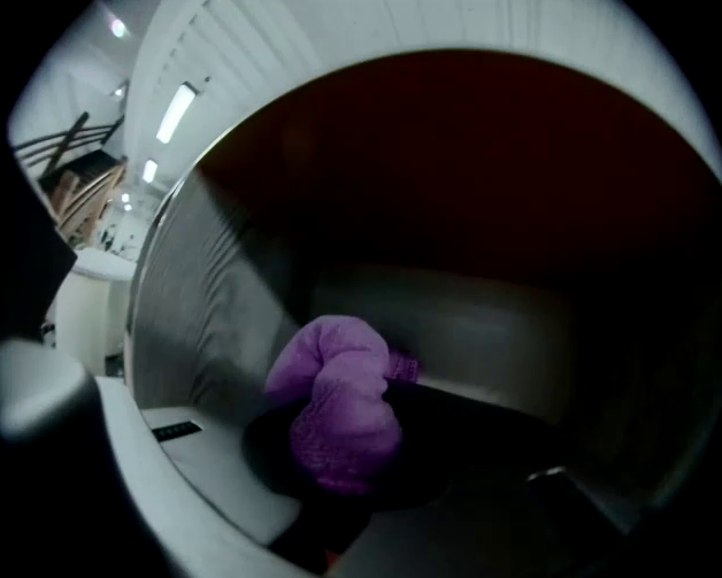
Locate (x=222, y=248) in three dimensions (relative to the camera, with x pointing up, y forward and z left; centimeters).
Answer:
(2.4, 8.8, 8.5)

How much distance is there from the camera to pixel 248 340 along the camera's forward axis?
0.11 metres

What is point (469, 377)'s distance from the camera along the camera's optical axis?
10.7cm

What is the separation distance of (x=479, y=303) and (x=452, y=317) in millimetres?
24

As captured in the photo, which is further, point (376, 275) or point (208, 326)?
point (376, 275)

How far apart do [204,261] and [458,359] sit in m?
0.18

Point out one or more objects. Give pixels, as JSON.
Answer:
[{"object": "purple cloth", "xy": [338, 399]}]

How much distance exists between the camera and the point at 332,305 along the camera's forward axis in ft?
0.52

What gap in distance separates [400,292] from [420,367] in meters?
0.06

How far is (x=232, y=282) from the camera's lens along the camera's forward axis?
3.87 inches

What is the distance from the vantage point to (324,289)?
0.544ft

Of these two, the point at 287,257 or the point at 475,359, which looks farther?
the point at 287,257

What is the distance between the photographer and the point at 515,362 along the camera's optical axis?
0.10 meters

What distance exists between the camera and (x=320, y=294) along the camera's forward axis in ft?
0.55

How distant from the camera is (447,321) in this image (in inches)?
4.82

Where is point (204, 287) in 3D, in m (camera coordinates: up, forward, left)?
(0.000, 0.081, 0.092)

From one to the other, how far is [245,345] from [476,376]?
171mm
